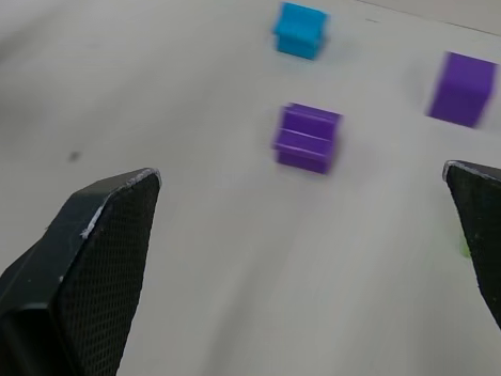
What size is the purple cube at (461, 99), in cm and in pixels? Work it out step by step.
Actual span ≈ 3.6 cm
Edges: (454, 122), (474, 59)
Apparent span = √((474 - 454)² + (122 - 59)²) = 66 px
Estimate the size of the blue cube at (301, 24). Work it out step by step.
Actual span ≈ 3.2 cm
Edges: (293, 55), (306, 7)
Apparent span = √((306 - 293)² + (55 - 7)²) = 50 px
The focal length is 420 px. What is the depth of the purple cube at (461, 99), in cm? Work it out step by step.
Distance = focal length × actual span / apparent span = 420 × 3.6 / 66 = 22.9 cm
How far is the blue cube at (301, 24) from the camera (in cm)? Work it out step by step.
Distance = focal length × actual span / apparent span = 420 × 3.2 / 50 = 26.9 cm
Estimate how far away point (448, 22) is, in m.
0.308
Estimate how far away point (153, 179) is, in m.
0.098
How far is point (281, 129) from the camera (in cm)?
22.0
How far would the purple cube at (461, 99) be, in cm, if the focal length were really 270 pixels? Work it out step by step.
Distance = focal length × actual span / apparent span = 270 × 3.6 / 66 = 14.7 cm
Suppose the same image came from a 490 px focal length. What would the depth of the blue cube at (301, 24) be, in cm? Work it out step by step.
Distance = focal length × actual span / apparent span = 490 × 3.2 / 50 = 31.4 cm
